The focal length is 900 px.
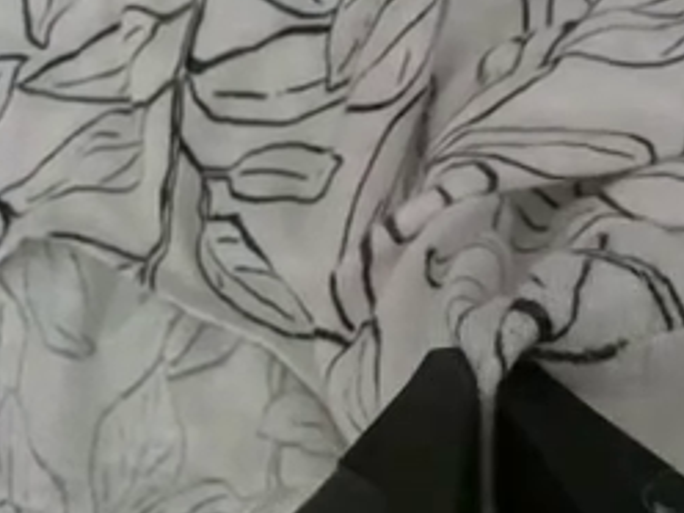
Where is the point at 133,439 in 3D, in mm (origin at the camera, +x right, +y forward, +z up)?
(-52, 229, -46)

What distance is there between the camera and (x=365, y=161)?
0.701 ft

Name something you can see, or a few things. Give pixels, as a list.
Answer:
- leaf cloth (492,315)

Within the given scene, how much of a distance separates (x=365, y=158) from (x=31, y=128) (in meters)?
0.090

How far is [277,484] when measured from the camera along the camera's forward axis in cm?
22.1

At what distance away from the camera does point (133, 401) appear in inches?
9.05

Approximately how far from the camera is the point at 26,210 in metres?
0.234

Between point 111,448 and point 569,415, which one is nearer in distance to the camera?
point 569,415

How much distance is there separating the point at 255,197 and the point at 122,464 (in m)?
0.075

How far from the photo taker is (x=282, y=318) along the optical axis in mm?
217

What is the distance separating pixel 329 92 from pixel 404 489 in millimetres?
160

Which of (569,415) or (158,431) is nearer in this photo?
(569,415)

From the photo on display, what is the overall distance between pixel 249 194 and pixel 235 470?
0.224ft

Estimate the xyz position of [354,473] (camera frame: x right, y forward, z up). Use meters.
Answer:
(0.001, 0.076, -0.018)

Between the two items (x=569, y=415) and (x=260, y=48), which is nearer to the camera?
(x=569, y=415)

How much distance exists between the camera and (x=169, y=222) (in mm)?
224

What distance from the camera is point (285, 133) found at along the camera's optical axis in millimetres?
221

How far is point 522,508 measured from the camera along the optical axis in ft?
0.272
